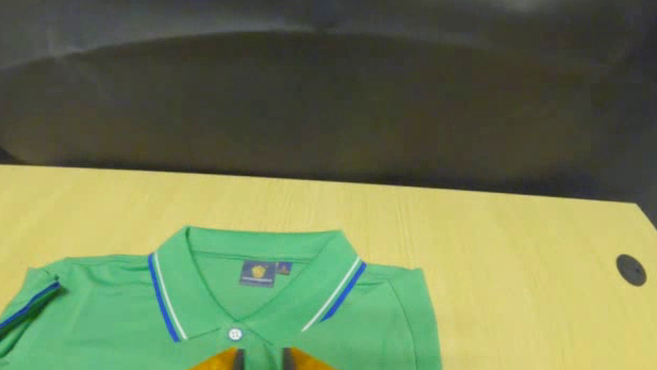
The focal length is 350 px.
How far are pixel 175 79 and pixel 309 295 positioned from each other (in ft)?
0.91

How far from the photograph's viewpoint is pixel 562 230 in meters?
0.34

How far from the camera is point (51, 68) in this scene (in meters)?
0.30

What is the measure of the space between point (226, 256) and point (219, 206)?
88 millimetres

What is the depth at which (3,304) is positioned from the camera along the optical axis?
0.19 meters

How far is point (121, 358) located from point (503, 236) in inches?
14.65

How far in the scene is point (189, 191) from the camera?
14.69 inches

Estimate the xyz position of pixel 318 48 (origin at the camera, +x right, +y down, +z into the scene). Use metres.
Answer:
(-0.004, -0.146, 0.301)

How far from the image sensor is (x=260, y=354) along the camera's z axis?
0.20 meters

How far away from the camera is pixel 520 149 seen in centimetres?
36.7

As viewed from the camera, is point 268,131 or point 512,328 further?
point 268,131

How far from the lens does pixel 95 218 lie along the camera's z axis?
0.32 meters

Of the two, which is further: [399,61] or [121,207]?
[121,207]

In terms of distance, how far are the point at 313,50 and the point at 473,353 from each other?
32.2 centimetres

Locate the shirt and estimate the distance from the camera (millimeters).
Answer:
(96, 343), 176 millimeters

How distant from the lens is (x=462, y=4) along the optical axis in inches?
10.29

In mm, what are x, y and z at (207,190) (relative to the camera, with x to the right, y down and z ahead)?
(-139, 6, 376)
